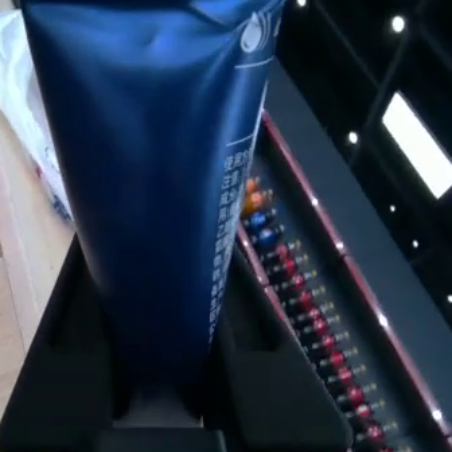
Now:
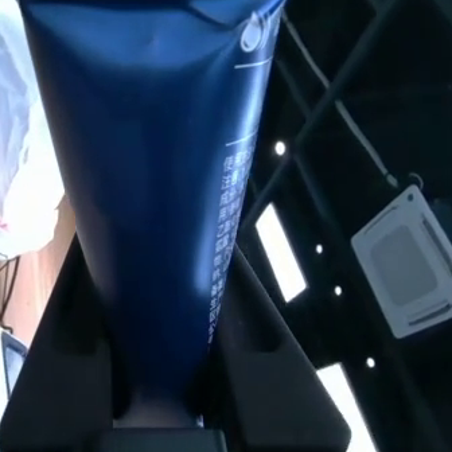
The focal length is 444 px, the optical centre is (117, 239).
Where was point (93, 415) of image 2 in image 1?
on the gripper
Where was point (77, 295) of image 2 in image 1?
on the gripper
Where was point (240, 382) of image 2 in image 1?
on the gripper
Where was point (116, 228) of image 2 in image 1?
on the gripper
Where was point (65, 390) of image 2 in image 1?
on the gripper
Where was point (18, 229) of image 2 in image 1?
hidden
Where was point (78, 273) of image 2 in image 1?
on the gripper
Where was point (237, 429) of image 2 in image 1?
on the gripper
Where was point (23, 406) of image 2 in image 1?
on the gripper
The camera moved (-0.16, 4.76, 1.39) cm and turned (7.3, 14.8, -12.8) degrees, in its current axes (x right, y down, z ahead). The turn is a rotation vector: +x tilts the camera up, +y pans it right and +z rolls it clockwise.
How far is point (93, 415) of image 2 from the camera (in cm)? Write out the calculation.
Same point in image 1: it moves with the camera, so can't triangulate
Depth ≈ 6.9 cm
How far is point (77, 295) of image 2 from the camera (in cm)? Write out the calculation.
Same point in image 1: it moves with the camera, so can't triangulate
Depth ≈ 9.2 cm
